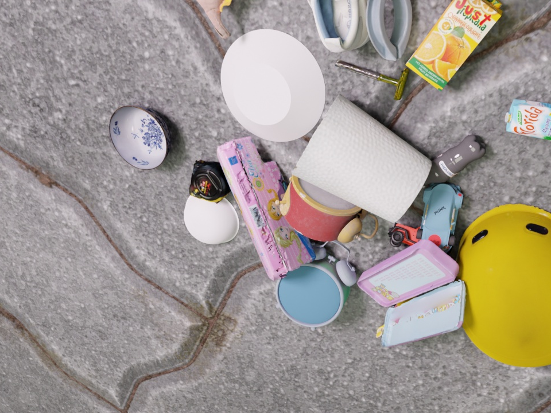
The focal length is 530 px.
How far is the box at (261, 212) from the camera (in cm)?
84.8
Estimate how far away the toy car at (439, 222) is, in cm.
77.3
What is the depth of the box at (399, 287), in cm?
82.1
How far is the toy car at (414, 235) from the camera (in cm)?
81.8
